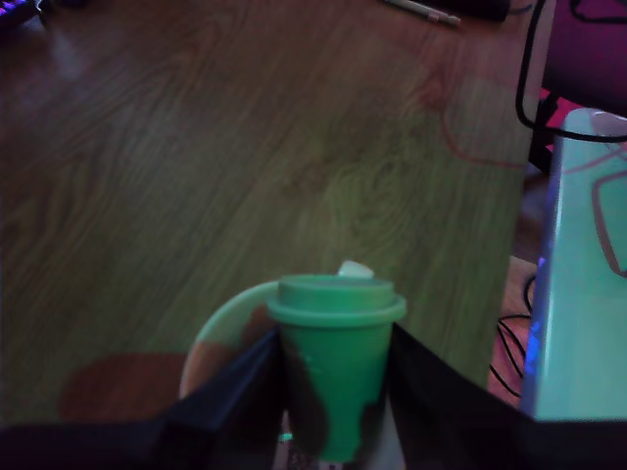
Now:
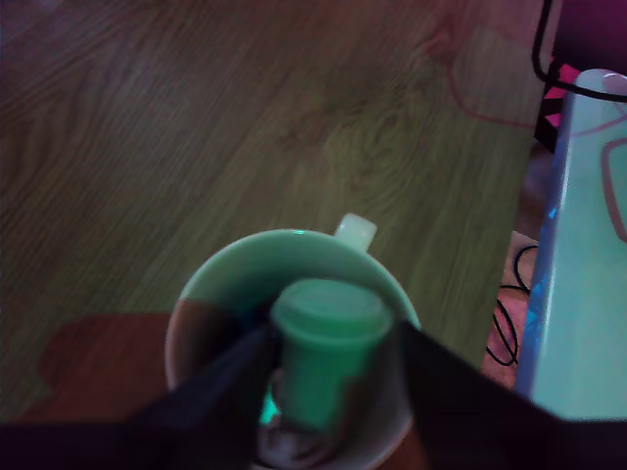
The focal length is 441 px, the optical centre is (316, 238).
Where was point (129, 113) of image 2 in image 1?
[145, 170]
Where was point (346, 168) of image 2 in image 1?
[346, 213]
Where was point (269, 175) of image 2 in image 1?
[275, 223]
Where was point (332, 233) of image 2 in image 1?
[334, 274]
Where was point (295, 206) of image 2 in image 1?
[299, 251]
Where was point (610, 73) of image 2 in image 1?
[599, 112]
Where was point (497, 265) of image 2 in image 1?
[494, 301]
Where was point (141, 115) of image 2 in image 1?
[155, 171]
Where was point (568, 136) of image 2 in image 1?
[559, 174]
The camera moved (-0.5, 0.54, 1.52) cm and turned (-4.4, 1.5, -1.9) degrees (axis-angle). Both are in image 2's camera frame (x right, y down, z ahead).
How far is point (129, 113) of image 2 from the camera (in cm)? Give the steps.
Match in image 1: (145, 170)
Lens distortion: small
Corrected for the turn = (145, 170) rotated by (4.4, -1.5, 1.9) degrees = (132, 128)
Parallax in y = 128 − 113 = 15 px
Pixels from centre = 128 − 238 = -110 px
Depth = (focal length × move down − pixels from centre × move ahead) / parallax = (441 × 0.54 − (-110) × 1.52) / 15 = (238.14 − (-167.2)) / 15 = 405.34 / 15 = 27.0 cm
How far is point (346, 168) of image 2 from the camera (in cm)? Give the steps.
Match in image 1: (346, 213)
Lens distortion: small
Corrected for the turn = (346, 213) rotated by (4.4, -1.5, 1.9) degrees = (336, 180)
Parallax in y = 180 − 168 = 12 px
Pixels from centre = 180 − 238 = -58 px
Depth = (focal length × move down − pixels from centre × move ahead) / parallax = (441 × 0.54 − (-58) × 1.52) / 12 = (238.14 − (-88.16)) / 12 = 326.3 / 12 = 27.2 cm
